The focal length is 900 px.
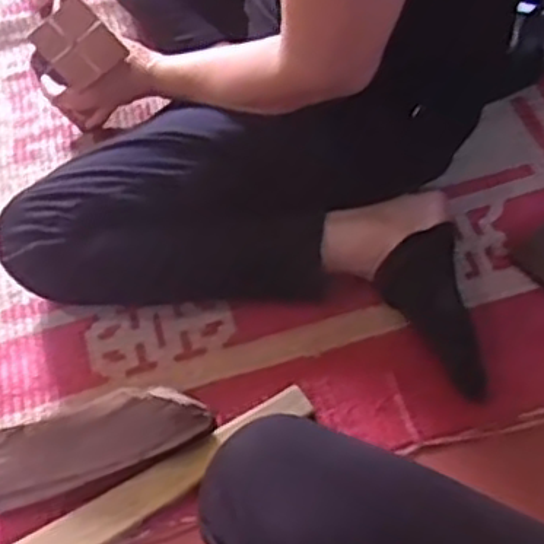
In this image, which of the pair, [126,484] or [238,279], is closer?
[126,484]

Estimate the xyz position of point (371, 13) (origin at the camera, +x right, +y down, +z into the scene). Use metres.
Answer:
(0.075, -0.196, 0.670)

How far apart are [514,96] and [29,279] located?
599mm

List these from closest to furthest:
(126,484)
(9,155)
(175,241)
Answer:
(126,484) < (175,241) < (9,155)

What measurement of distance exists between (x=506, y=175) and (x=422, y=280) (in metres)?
0.190

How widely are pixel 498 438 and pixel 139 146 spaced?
1.384ft

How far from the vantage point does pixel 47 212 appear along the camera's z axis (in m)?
0.834

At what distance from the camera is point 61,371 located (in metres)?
0.874

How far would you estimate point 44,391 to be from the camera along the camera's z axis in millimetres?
865

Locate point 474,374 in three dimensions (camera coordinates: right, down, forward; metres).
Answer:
(0.188, 0.094, 0.836)

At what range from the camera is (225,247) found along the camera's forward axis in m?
0.860

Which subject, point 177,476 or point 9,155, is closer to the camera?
point 177,476

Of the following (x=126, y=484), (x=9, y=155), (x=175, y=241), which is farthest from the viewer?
(x=9, y=155)

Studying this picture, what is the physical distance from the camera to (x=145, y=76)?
0.908 meters

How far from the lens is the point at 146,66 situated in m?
0.905

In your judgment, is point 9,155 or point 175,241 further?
point 9,155

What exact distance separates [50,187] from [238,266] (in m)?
0.191

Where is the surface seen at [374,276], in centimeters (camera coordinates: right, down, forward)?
(9.9, 0.4, 87.1)

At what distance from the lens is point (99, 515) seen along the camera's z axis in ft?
2.511

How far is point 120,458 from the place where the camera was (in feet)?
2.540

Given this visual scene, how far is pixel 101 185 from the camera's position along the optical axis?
2.752ft

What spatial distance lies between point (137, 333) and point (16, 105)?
0.377 meters

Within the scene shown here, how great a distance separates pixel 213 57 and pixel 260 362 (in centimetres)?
29.2
